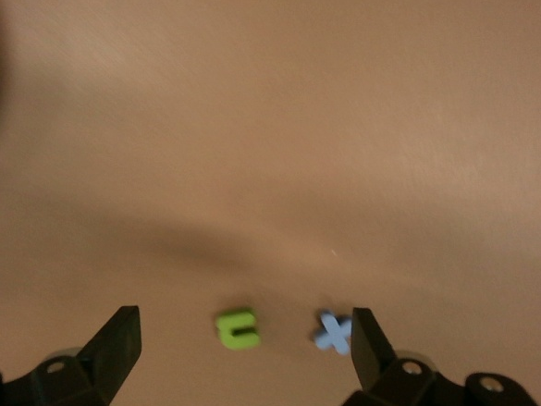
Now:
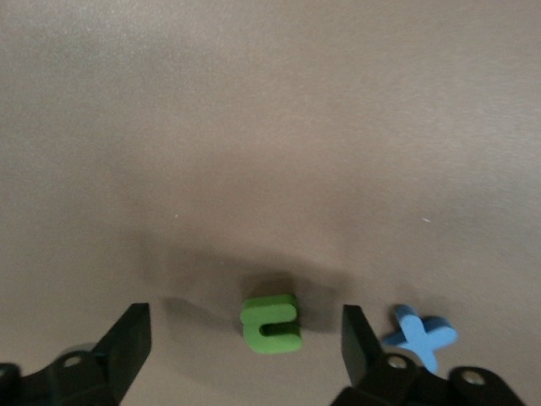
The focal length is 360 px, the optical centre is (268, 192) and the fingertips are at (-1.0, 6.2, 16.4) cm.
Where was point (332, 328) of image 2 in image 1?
[280, 328]
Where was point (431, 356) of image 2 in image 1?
[344, 342]
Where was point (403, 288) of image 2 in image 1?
[323, 297]
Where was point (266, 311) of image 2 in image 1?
[234, 319]
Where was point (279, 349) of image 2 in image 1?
[245, 345]
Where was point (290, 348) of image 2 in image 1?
[252, 344]
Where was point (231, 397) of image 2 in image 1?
[212, 383]
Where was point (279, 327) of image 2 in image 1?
[244, 330]
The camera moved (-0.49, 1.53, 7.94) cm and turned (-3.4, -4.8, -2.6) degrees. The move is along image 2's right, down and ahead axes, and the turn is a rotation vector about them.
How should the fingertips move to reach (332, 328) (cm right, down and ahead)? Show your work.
Same point in image 1: (280, 328)
Lens distortion: small
Corrected for the turn = (280, 328) rotated by (3.4, 4.8, 2.6) degrees = (304, 306)
Disparity in x = 304 - 332 = -28 px
Pixels from centre = 304 - 268 = 36 px
Depth = (focal length * move right - pixels from centre * move ahead) / disparity = (360 * (-0.49) - 36 * 7.94) / (-28) = (-176.4 - 285.84) / (-28) = -462.24 / (-28) = 16.5 cm
Right of the camera = (x - centre x) * depth / focal length = (332 - 268) * 16.5 / 360 = 2.9 cm
Down from the camera = (y - centre y) * depth / focal length = (328 - 192) * 16.5 / 360 = 6.2 cm
Offset = (right, down, depth) - fingertips = (2.9, 6.2, 16.5) - (-1.0, 6.2, 16.4) = (3.9, 0.0, 0.1) cm
Between the fingers? maybe
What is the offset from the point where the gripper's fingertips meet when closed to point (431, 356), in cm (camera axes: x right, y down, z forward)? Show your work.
Same point in image 1: (344, 342)
Lens distortion: small
Corrected for the turn = (344, 342) rotated by (3.4, 4.8, 2.6) degrees = (368, 324)
Disparity in x = 368 - 431 = -63 px
Pixels from centre = 368 - 268 = 100 px
Depth = (focal length * move right - pixels from centre * move ahead) / disparity = (360 * (-0.49) - 100 * 7.94) / (-63) = (-176.4 - 794) / (-63) = -970.4 / (-63) = 15.4 cm
Right of the camera ≈ 7.1 cm
Down from the camera ≈ 7.1 cm
Offset = (right, down, depth) - fingertips = (7.1, 7.1, 15.4) - (-1.0, 6.2, 16.4) = (8.1, 0.9, -1.0) cm
Between the fingers? no
